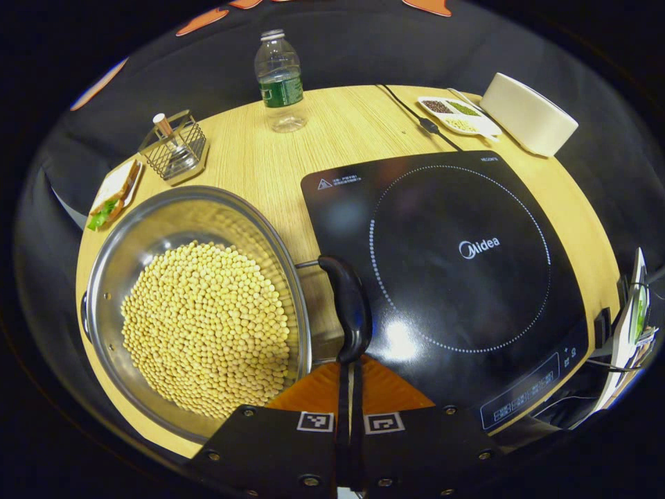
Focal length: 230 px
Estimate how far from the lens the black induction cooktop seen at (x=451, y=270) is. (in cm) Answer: 15.4 centimeters from the camera.
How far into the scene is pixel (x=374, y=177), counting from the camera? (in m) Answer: Looks like 0.192 meters.
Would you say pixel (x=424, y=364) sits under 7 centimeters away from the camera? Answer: no
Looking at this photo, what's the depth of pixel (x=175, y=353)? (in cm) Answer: Estimated at 16.4 centimeters.
